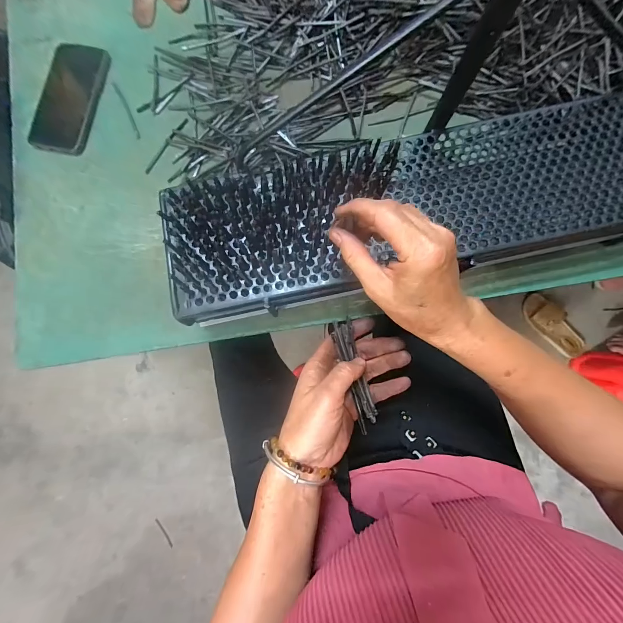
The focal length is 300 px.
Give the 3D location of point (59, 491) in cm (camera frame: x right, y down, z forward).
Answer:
(-86.3, 61.7, 102.4)

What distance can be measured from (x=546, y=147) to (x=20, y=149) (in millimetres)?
665

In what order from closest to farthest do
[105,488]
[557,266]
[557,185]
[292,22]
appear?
1. [557,185]
2. [557,266]
3. [292,22]
4. [105,488]

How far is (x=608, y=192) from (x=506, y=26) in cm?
26.6

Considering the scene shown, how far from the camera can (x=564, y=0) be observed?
37.3cm

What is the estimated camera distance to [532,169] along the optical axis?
312mm

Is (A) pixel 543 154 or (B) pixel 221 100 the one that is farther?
(B) pixel 221 100

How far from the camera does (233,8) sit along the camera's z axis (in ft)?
1.472

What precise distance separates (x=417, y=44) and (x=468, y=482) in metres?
0.559

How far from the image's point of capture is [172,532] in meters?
0.952

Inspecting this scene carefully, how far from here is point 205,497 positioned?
0.947m

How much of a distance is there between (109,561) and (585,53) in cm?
160.4

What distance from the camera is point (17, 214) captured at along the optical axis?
408 mm

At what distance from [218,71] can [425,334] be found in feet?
1.529

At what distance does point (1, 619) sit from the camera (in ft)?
3.102

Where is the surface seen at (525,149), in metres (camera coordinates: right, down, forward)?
(0.225, -0.171, 0.314)

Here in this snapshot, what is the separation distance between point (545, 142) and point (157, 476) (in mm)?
1180

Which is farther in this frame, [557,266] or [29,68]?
[29,68]

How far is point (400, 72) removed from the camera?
1.393ft

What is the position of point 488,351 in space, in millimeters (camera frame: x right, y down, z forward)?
(136, 31, 230)

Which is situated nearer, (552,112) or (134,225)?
(552,112)

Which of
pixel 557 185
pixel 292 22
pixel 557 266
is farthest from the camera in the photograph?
pixel 292 22

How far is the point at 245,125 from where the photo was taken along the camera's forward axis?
412 mm
